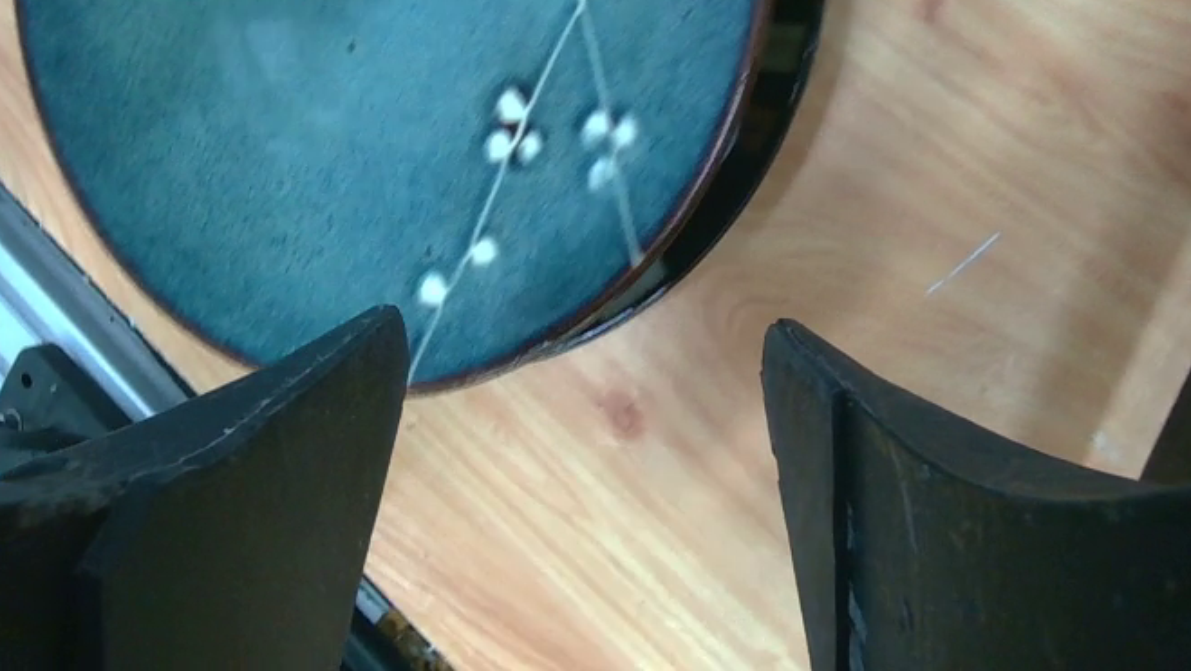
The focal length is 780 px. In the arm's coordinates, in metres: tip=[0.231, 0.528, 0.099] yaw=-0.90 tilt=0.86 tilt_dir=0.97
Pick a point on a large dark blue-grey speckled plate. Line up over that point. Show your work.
Large dark blue-grey speckled plate: pixel (393, 18)
Where the gripper would land: (616, 309)
Error right in the picture ≈ -0.065 m
Error up in the picture ≈ 0.069 m
Picture right, in the arm's axes = (cos(yaw), sin(yaw)) = (cos(-0.90), sin(-0.90)) = (0.622, -0.783)
Picture up, in the arm's axes = (-sin(yaw), cos(yaw)) = (0.783, 0.622)
Move = error right × picture right + error up × picture up = -0.065 × (0.622, -0.783) + 0.069 × (0.783, 0.622) = (0.014, 0.094) m
New position = tip + move = (0.231, 0.528) + (0.014, 0.094) = (0.245, 0.622) m
Distance to move = √(0.014² + 0.094²) = 0.095 m
Lined up to begin with (within 0.02 m)? 0.095 ≥ 0.02, so no
